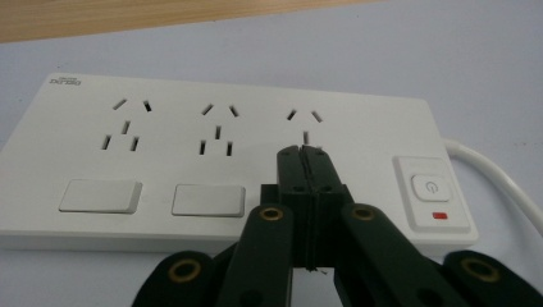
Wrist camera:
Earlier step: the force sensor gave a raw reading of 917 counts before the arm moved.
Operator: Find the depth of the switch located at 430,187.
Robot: ~0.131 metres
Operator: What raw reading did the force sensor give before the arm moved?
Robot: 917 counts
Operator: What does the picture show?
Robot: A black robot gripper is in front of a white power strip with several sockets and a power button, lying on a pale surface.
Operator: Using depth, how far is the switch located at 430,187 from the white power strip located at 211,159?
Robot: ~0.104 metres
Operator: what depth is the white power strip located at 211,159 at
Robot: ~0.129 metres
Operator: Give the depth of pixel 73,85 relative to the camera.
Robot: ~0.145 metres
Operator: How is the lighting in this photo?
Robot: The lighting is soft and a little dim, but the main things are easy to make out.
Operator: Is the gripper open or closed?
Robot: The gripper looks closed, with its fingertips together.
